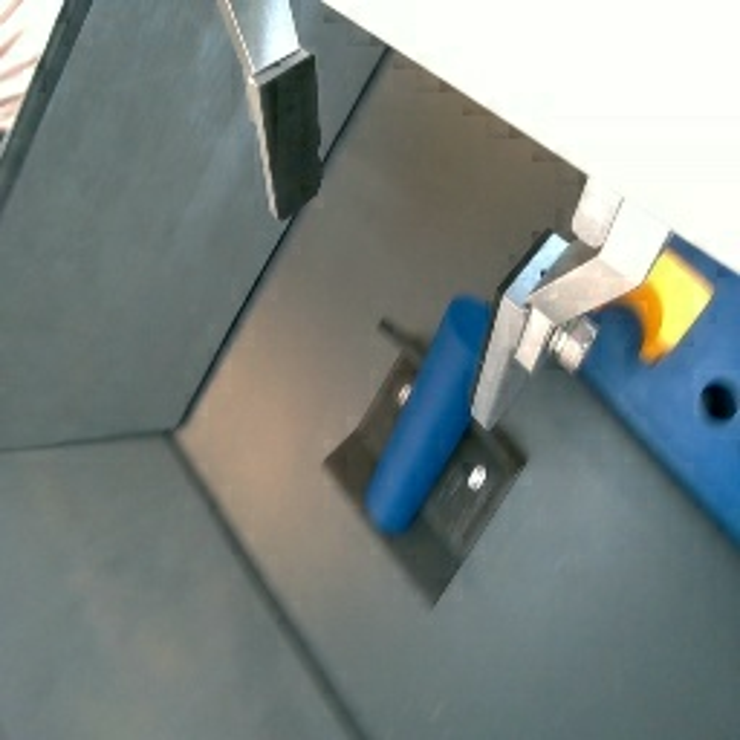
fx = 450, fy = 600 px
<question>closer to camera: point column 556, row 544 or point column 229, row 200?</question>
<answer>point column 556, row 544</answer>
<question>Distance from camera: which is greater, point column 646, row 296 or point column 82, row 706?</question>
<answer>point column 82, row 706</answer>
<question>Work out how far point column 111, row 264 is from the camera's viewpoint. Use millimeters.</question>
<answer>about 415 millimeters</answer>
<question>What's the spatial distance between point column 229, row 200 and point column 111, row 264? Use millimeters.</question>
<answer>about 118 millimeters</answer>
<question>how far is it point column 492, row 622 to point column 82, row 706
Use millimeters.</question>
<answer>about 327 millimeters</answer>
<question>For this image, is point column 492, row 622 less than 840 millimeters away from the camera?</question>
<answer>yes</answer>
